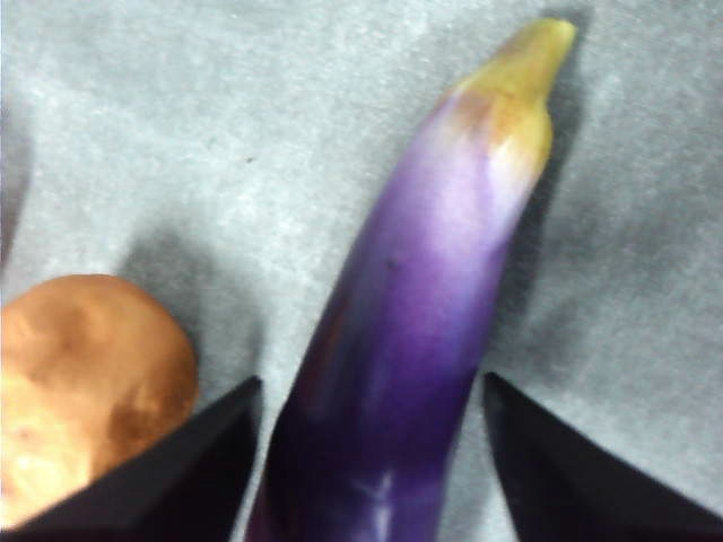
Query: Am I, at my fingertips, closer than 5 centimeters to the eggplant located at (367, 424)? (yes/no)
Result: Yes
